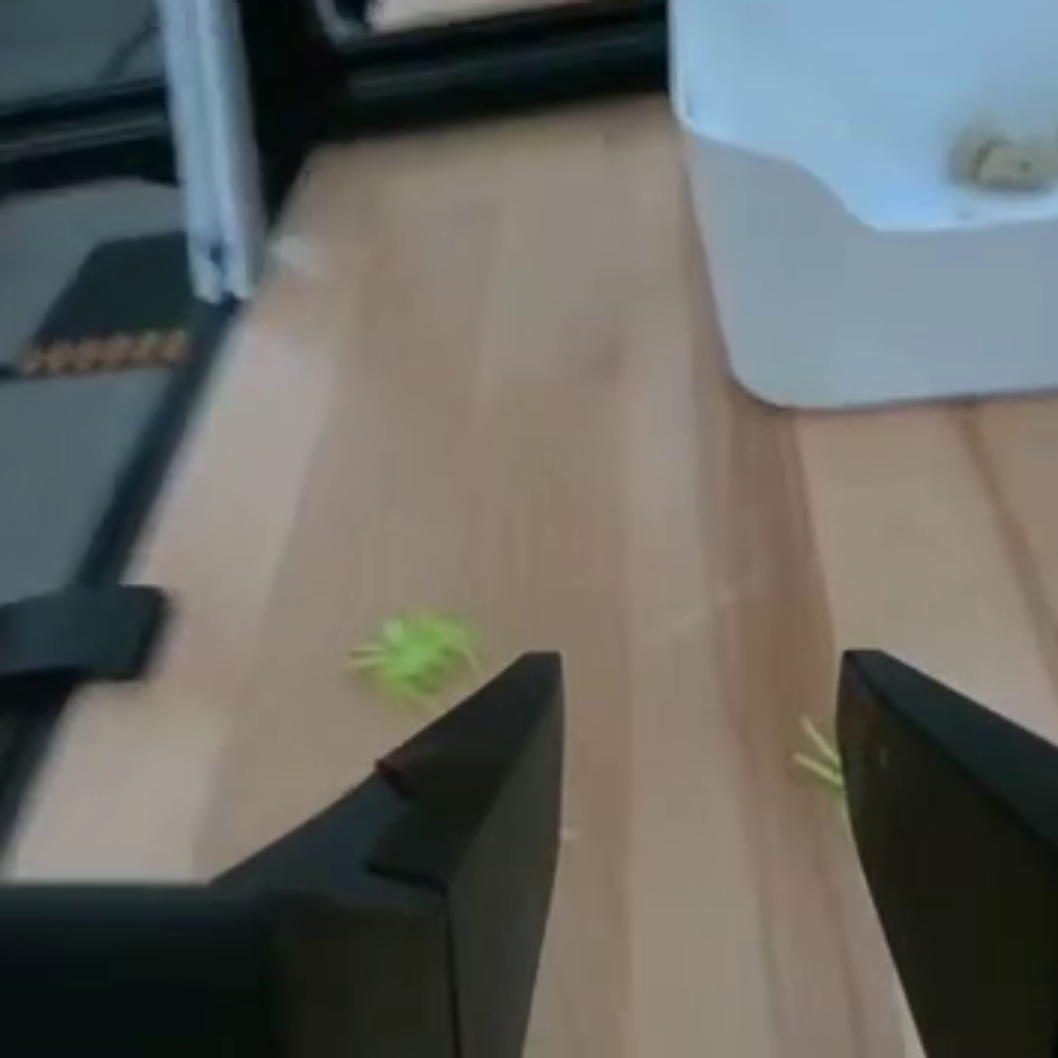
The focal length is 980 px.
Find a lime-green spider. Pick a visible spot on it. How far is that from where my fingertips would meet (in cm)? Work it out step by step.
Where the fingertips would meet: pixel (690, 692), depth ~ 10.9 cm
Lime-green spider: pixel (409, 663), depth ~ 23.1 cm
Ahead = object depth - fingertip depth = 23.1 - 10.9 = 12.2 cm
Right of the fingertips ~ -5.4 cm
Down from the fingertips ~ 1.4 cm
Straight-line distance = sqrt(ahead**2 + right**2 + down**2) = sqrt(12.2**2 + (-5.4)**2 + 1.4**2) = 13.4 cm
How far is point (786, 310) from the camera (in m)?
0.24
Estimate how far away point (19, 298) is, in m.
2.17
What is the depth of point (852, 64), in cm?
31.5
